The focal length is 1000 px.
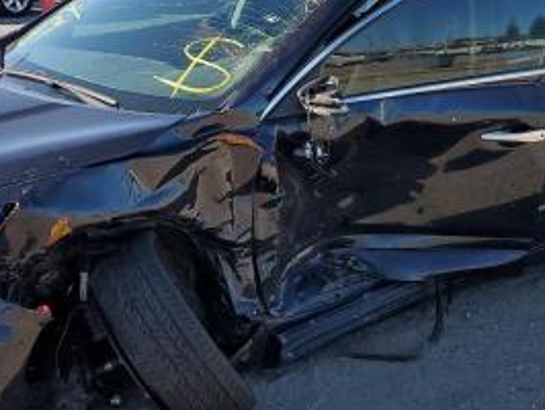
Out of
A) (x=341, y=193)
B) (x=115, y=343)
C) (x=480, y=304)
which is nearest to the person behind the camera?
(x=115, y=343)

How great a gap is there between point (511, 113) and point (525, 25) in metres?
0.42

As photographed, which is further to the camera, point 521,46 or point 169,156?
point 521,46

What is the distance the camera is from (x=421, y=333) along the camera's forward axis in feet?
13.4

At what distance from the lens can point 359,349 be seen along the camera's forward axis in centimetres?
390

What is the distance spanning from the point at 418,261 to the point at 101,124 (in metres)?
1.39

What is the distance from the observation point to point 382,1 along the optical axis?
367 cm

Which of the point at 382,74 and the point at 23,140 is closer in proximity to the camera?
the point at 23,140

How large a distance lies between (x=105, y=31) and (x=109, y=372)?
4.77 feet

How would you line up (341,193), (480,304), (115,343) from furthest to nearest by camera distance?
(480,304) > (341,193) > (115,343)

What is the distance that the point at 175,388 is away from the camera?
3041 mm

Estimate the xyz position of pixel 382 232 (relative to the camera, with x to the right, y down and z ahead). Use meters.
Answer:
(0.40, 0.10, 3.71)

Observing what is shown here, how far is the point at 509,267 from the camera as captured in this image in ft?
13.7

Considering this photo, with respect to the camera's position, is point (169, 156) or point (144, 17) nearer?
point (169, 156)

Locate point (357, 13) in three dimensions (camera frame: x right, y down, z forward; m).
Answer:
(0.30, -0.68, 3.59)

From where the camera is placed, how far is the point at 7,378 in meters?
2.78

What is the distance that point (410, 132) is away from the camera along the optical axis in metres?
3.69

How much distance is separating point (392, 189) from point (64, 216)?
134 cm

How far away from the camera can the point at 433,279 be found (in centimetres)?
393

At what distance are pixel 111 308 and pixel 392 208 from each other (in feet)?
4.02

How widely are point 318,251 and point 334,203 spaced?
175 millimetres

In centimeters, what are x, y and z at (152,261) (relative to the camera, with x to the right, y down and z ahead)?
(-37, 17, 303)

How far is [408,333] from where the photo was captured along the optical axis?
4.08 meters
